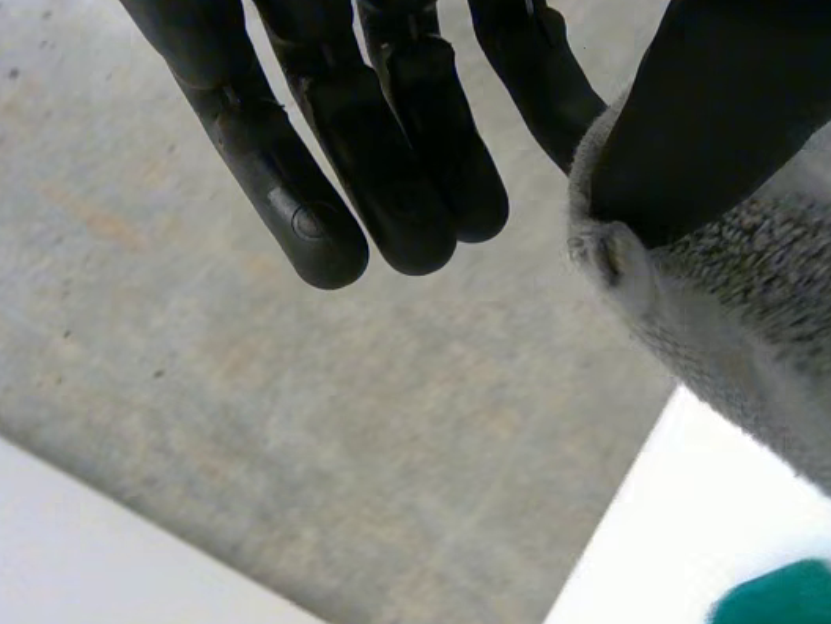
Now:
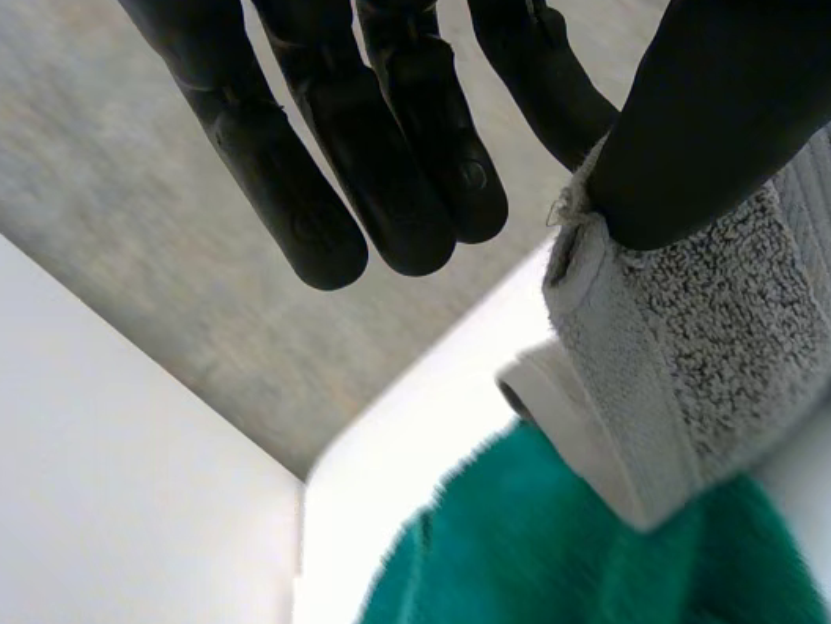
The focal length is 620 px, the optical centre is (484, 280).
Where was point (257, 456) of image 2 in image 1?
out of view
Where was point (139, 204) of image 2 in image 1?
[307, 495]
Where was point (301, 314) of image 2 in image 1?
[460, 552]
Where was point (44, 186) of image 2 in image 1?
[233, 503]
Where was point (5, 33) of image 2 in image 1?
[187, 391]
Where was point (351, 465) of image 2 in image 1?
out of view
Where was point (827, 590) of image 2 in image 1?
out of view
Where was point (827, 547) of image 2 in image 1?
out of view
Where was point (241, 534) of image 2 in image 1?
out of view
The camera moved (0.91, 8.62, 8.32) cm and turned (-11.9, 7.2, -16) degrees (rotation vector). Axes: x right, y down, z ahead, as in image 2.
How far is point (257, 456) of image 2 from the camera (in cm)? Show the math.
Same point in image 1: out of view, so can't triangulate
Depth ≈ 56.9 cm
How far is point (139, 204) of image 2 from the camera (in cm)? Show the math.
Same point in image 1: (307, 495)
Lens distortion: small
With the camera's turn undone = (307, 495) rotated by (11.9, -7.2, 16) degrees = (193, 300)
Parallax in y = 300 - 204 = 96 px
Pixels from centre = 300 - 280 = 20 px
Depth = (focal length · move down - pixels from centre · move ahead) / parallax = (620 · 8.62 - 20 · 8.32) / 96 = (5344.4 - 166.4) / 96 = 5178 / 96 = 53.9 cm
